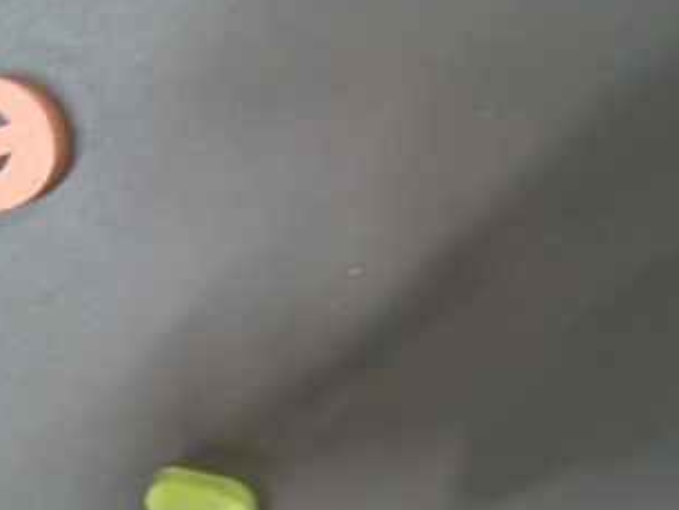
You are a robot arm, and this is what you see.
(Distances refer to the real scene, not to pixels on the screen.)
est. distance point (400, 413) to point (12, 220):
9.1 centimeters.
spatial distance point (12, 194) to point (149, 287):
3.3 centimeters.
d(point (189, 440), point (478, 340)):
6.5 centimeters.
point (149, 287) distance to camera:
17.7 centimeters.
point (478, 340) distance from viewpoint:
18.2 centimeters.
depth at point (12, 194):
16.4 centimeters.
